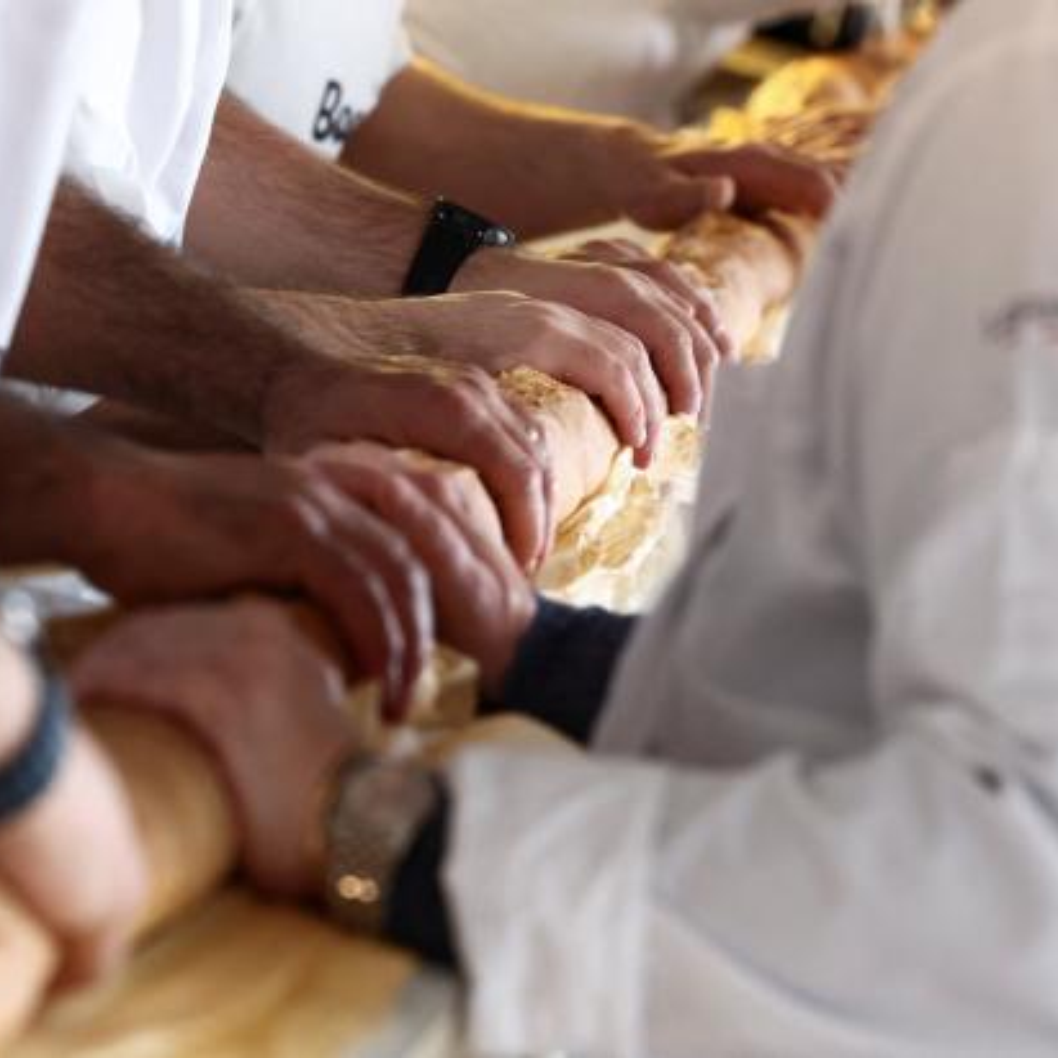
1. How far is the gold wristwatch @ (x=371, y=832) from where the picture was taken?
A: 23.1 in
B: 86.7 in
C: 44.8 in
C
